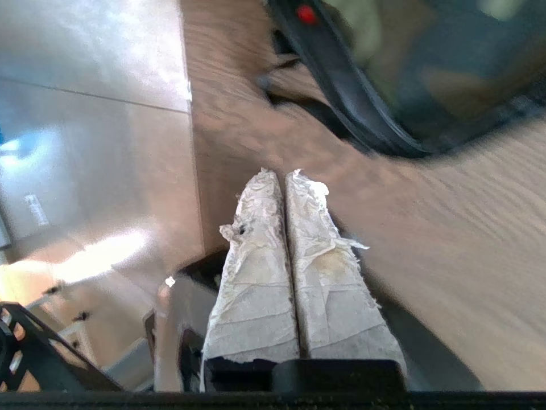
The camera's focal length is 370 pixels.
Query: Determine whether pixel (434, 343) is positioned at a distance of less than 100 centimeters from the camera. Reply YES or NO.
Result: YES
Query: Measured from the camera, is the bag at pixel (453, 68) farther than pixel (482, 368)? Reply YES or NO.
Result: NO
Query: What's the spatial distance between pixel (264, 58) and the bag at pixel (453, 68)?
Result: 0.345 meters
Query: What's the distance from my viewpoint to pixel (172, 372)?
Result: 0.571 meters
